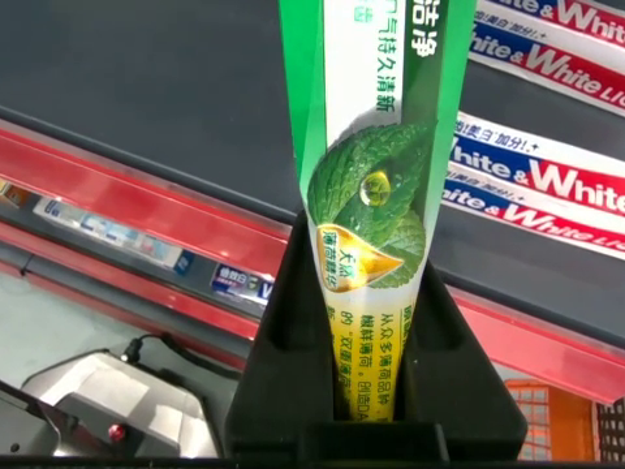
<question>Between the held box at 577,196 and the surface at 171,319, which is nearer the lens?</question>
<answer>the held box at 577,196</answer>
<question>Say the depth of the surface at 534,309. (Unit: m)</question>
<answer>0.230 m</answer>
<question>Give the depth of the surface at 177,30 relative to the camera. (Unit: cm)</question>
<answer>28.7 cm</answer>
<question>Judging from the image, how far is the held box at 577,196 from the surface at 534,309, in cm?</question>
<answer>6.7 cm</answer>
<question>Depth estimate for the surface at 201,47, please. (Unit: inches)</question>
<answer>11.1 in</answer>
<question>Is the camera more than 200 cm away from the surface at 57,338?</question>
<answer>no</answer>
